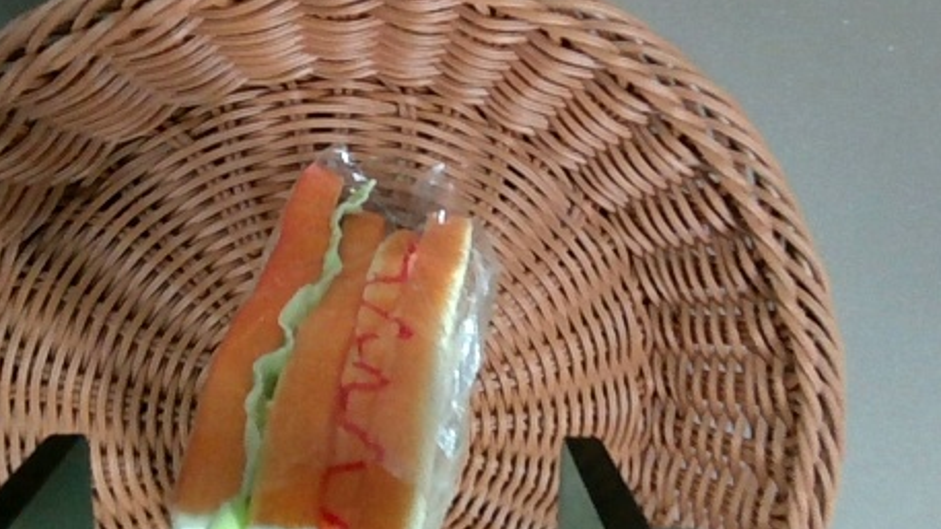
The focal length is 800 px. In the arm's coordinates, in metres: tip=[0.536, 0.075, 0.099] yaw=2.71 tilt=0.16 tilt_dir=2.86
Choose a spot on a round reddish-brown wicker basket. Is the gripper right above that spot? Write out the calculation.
Round reddish-brown wicker basket: at (664, 237)
Going straight down, the gripper lands at: (331, 451)
Offset right in the image ≈ 0.110 m
Offset up in the image ≈ 0.026 m
Image right, in the arm's axes = (cos(yaw), sin(yaw)) = (cos(2.71), sin(2.71)) = (-0.908, 0.418)
Image up, in the arm's axes = (-sin(yaw), cos(yaw)) = (-0.418, -0.908)
Move = offset right × image right + offset up × image up = 0.110 × (-0.908, 0.418) + 0.026 × (-0.418, -0.908) = (-0.111, 0.022) m
New position = tip + move = (0.536, 0.075) + (-0.111, 0.022) = (0.425, 0.097) m
Length of the move = √((-0.111)² + 0.022²) = 0.113 m
Lined up (within 0.02 m)? 0.113 ≥ 0.02, so no
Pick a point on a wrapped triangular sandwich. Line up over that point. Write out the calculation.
Wrapped triangular sandwich: at (340, 394)
Going straight down, the gripper lands at: (331, 451)
Offset right in the image ≈ 0.001 m
Offset up in the image ≈ 0.014 m
Image right, in the arm's axes = (cos(yaw), sin(yaw)) = (cos(2.71), sin(2.71)) = (-0.908, 0.418)
Image up, in the arm's axes = (-sin(yaw), cos(yaw)) = (-0.418, -0.908)
Move = offset right × image right + offset up × image up = 0.001 × (-0.908, 0.418) + 0.014 × (-0.418, -0.908) = (-0.007, -0.012) m
New position = tip + move = (0.536, 0.075) + (-0.007, -0.012) = (0.529, 0.063) m
Length of the move = √((-0.007)² + (-0.012)²) = 0.014 m
Lined up before the move (within 0.02 m)? 0.014 < 0.02, so yes
